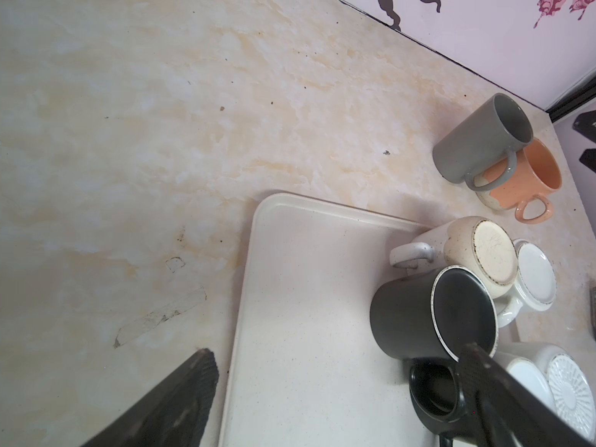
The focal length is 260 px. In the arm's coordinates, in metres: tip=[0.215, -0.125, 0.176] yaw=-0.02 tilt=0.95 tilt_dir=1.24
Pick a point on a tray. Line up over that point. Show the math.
Tray: at (317, 399)
Where the gripper would land: (262, 352)
Error right in the image ~ 0.056 m
Error up in the image ~ -0.039 m
Image right, in the arm's axes = (cos(yaw), sin(yaw)) = (cos(-0.02), sin(-0.02)) = (1.000, -0.020)
Image up, in the arm's axes = (-sin(yaw), cos(yaw)) = (0.020, 1.000)
Move = error right * image right + error up * image up = 0.056 * (1.000, -0.020) + (-0.039) * (0.020, 1.000) = (0.055, -0.040) m
Target = tip + move = (0.215, -0.125) + (0.055, -0.040) = (0.270, -0.165) m
Distance to move = sqrt(0.055**2 + (-0.040)**2) = 0.068 m
Lined up to begin with (within 0.02 m)? 0.068 >= 0.02, so no
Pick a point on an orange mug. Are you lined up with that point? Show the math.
Orange mug: at (534, 180)
Where the gripper would land: (262, 352)
Error right in the image ~ 0.353 m
Error up in the image ~ 0.203 m
Image right, in the arm's axes = (cos(yaw), sin(yaw)) = (cos(-0.02), sin(-0.02)) = (1.000, -0.020)
Image up, in the arm's axes = (-sin(yaw), cos(yaw)) = (0.020, 1.000)
Move = error right * image right + error up * image up = 0.353 * (1.000, -0.020) + 0.203 * (0.020, 1.000) = (0.357, 0.196) m
Target = tip + move = (0.215, -0.125) + (0.357, 0.196) = (0.572, 0.071) m
Distance to move = sqrt(0.357**2 + 0.196**2) = 0.407 m
Lined up (within 0.02 m)? 0.407 >= 0.02, so no
